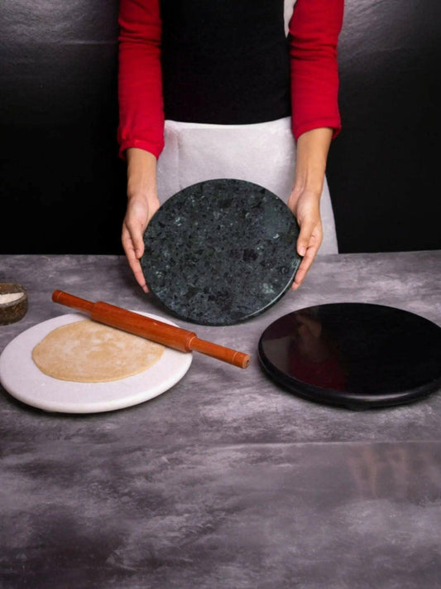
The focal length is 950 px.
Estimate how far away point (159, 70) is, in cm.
185.6
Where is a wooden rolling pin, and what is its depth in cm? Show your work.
Location: (151, 329)
Edges: (52, 294), (249, 362)
Apparent size = √((249 - 52)² + (362 - 294)²) = 208 px
Real size ≈ 30.1 cm
Depth = focal length · real size / apparent size = 950 · 30.1 / 208 = 137.5 cm
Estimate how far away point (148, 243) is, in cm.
156.7
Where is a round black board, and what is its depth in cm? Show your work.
Location: (220, 252)
Edges: (146, 277), (298, 227)
Apparent size = √((298 - 146)² + (277 - 227)²) = 160 px
Real size ≈ 25.8 cm
Depth = focal length · real size / apparent size = 950 · 25.8 / 160 = 153.2 cm
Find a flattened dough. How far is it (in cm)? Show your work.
Location: (93, 352)
Edges: (32, 352), (161, 354)
Apparent size = √((161 - 32)² + (354 - 352)²) = 129 px
Real size ≈ 18.5 cm
Depth = focal length · real size / apparent size = 950 · 18.5 / 129 = 136.2 cm
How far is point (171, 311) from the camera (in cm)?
150.0
